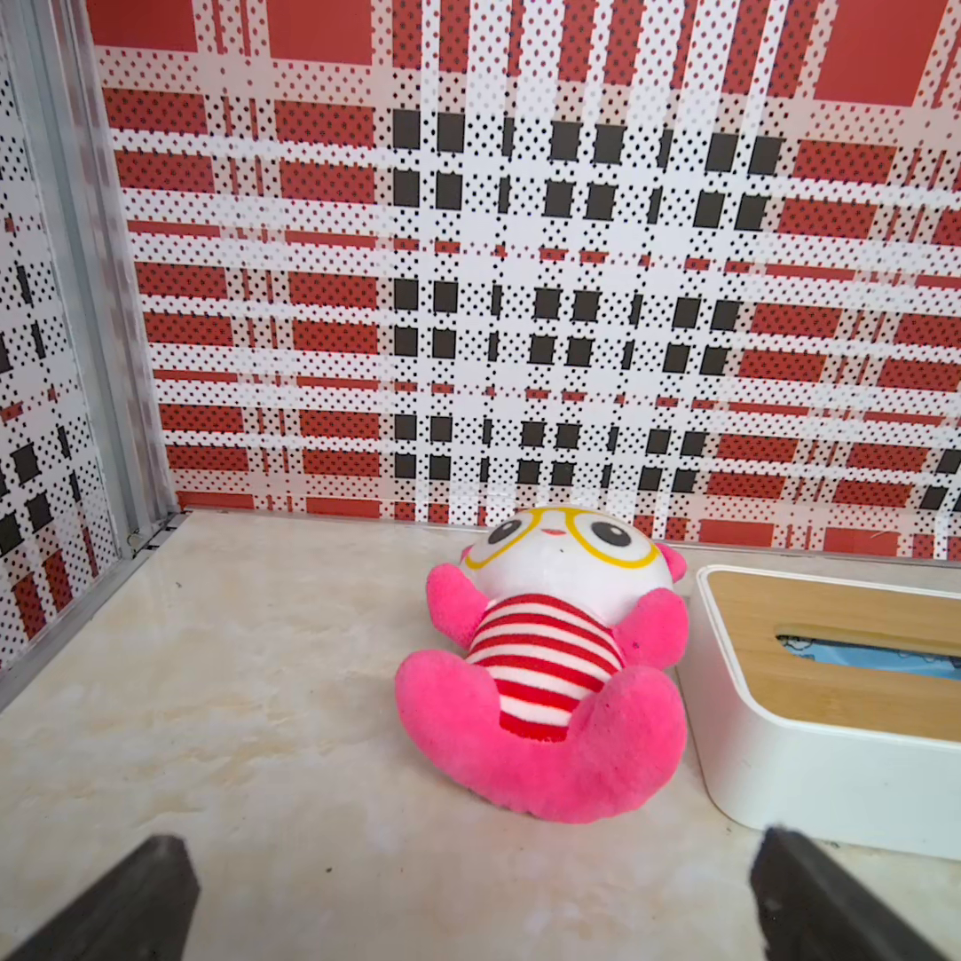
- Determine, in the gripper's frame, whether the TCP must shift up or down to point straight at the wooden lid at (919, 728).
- Down
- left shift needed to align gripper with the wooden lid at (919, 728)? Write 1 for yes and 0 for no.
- 0
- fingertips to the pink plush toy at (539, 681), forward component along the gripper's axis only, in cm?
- 13.5 centimetres
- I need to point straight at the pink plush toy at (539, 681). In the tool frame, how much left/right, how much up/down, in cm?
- Right 2.9 centimetres, down 8.0 centimetres
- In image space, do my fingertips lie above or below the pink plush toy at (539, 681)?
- Below
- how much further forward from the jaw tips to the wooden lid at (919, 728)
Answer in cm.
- 12.3 centimetres
